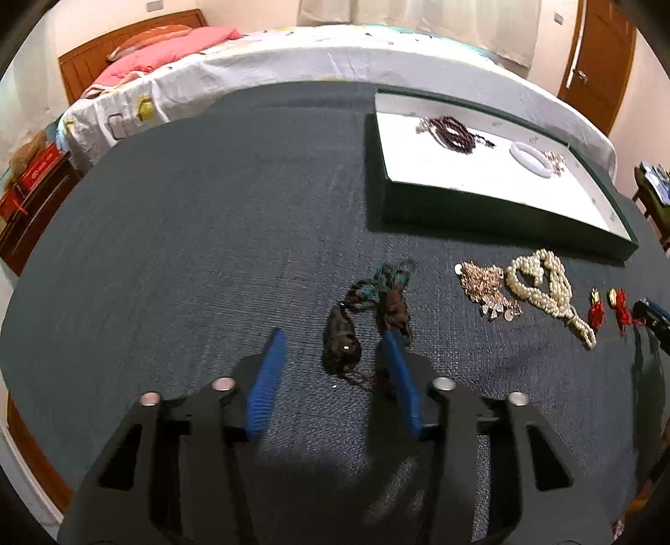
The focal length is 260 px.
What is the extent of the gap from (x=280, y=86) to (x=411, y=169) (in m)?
0.383

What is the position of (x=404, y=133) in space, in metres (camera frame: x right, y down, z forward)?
(0.077, -0.153, 0.253)

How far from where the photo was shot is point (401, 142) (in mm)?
241

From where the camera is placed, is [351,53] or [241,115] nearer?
[241,115]

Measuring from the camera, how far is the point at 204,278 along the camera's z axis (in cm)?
15.0

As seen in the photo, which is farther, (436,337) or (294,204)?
(294,204)

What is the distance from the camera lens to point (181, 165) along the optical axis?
0.748 ft

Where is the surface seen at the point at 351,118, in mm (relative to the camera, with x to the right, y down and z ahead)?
(20, -186, 278)

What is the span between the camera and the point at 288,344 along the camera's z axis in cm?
12.8

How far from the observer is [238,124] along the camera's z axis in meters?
0.277

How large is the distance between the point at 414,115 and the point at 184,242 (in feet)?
0.997

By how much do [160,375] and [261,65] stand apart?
0.621 metres

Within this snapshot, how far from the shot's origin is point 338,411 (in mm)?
109

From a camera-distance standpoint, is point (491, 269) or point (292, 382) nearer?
point (292, 382)

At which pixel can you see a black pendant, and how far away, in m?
(341,335), 0.119 m

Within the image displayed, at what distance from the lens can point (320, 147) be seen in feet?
0.767

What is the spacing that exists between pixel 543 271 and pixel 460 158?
147mm

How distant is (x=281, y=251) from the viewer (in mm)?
161
